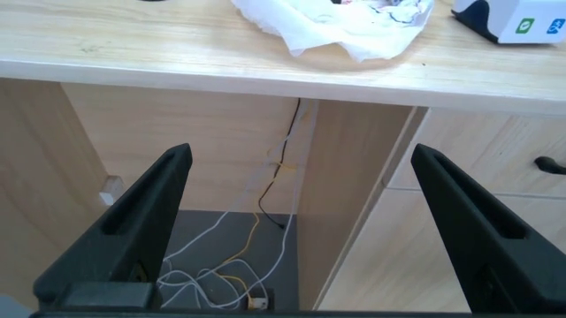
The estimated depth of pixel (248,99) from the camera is 83.1 centimetres.
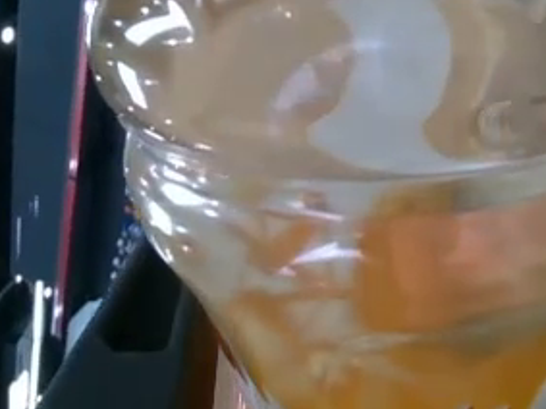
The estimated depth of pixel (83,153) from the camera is 204.6 centimetres.
